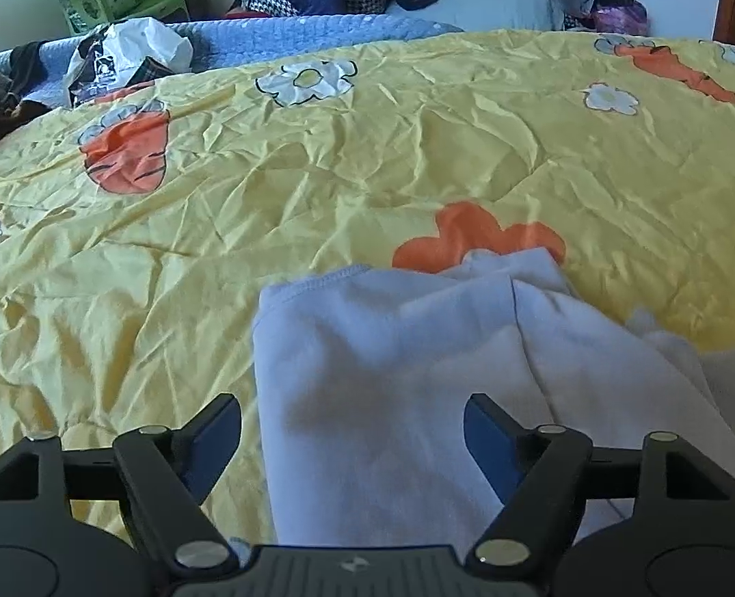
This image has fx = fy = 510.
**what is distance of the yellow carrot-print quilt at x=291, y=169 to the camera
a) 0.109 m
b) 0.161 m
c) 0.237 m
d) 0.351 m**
d

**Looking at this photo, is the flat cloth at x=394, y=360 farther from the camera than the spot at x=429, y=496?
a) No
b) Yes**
b

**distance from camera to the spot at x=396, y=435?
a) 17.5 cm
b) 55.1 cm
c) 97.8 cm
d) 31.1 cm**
a

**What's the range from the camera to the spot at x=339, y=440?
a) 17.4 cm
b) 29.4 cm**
a

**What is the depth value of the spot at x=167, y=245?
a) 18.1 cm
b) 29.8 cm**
b

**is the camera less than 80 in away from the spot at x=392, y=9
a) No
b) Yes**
b

